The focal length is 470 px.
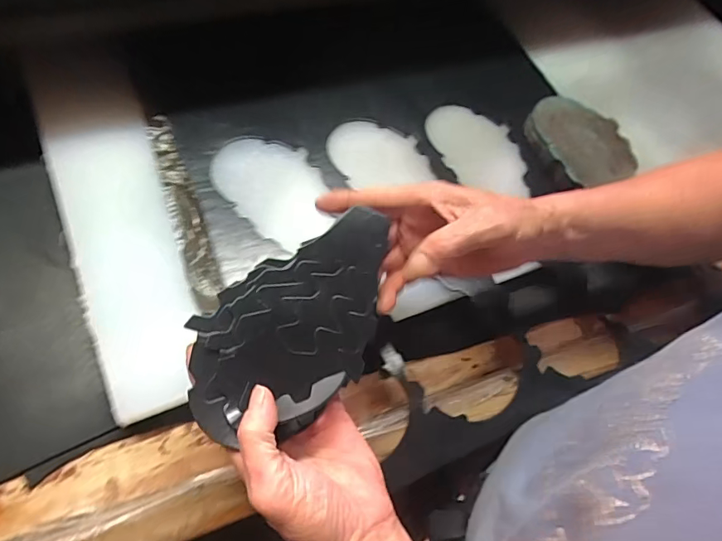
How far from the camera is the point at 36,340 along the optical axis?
0.361 m

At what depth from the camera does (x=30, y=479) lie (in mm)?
324

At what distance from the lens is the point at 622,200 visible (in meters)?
0.386

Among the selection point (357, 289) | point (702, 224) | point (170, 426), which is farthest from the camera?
point (702, 224)

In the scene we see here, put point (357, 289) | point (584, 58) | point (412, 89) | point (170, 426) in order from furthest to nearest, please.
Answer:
point (584, 58) > point (412, 89) > point (170, 426) > point (357, 289)

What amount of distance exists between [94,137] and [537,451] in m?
0.472

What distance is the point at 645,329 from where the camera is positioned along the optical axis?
0.498m

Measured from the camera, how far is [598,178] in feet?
1.676

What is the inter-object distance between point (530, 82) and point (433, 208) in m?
0.406

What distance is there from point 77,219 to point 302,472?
0.968 feet

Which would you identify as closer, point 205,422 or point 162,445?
point 205,422

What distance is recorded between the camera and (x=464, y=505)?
434 millimetres

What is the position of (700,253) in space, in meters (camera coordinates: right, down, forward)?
(0.278, -0.014, 0.423)

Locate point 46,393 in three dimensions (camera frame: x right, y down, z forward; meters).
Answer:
(-0.249, 0.097, 0.347)

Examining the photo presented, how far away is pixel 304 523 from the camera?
0.254m

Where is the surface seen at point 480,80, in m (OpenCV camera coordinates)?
(0.149, -0.242, 0.619)

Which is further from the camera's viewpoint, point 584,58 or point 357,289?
point 584,58

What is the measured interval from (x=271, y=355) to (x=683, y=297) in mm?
446

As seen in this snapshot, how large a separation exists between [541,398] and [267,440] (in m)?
0.266

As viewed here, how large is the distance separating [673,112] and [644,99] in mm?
43

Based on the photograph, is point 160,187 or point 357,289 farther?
point 160,187

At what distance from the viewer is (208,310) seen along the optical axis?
381mm

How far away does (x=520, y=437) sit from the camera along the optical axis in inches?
15.79
